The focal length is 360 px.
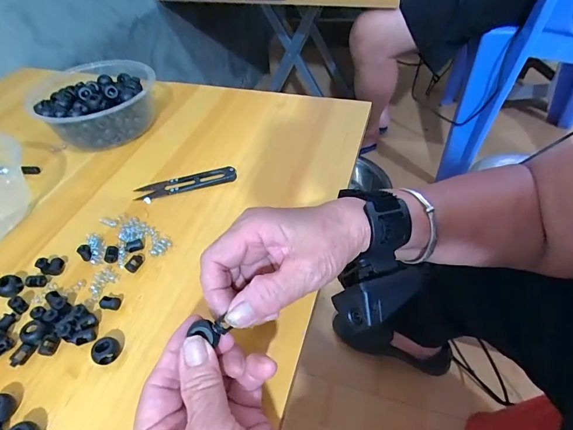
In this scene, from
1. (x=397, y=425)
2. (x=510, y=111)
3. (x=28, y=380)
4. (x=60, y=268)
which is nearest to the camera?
(x=28, y=380)

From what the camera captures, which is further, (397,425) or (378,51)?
(378,51)

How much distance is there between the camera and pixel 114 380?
0.24 meters

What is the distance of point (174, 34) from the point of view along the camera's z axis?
0.89 metres

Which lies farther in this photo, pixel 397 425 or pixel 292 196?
pixel 397 425

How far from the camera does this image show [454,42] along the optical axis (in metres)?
0.73

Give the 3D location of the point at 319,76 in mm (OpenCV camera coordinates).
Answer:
(104, -437, 1143)

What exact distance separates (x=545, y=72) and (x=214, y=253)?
1.21 m

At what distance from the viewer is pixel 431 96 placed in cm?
126.3

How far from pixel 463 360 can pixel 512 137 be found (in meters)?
0.76

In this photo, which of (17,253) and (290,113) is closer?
(17,253)

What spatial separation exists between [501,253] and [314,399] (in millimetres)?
511

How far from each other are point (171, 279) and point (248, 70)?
108.5cm

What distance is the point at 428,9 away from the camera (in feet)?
2.31

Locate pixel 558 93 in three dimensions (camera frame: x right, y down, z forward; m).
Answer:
(0.814, -0.365, 1.086)

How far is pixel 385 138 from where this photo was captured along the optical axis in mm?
1110

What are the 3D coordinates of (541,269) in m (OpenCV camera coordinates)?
(0.216, 0.046, 0.308)

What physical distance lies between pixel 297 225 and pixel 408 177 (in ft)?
2.90

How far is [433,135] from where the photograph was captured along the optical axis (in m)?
1.07

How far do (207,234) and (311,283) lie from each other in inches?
5.73

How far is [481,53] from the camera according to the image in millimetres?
760

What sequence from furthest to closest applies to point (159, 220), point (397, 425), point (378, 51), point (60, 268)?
1. point (378, 51)
2. point (397, 425)
3. point (159, 220)
4. point (60, 268)

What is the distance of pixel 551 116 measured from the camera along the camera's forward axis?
1.15 metres
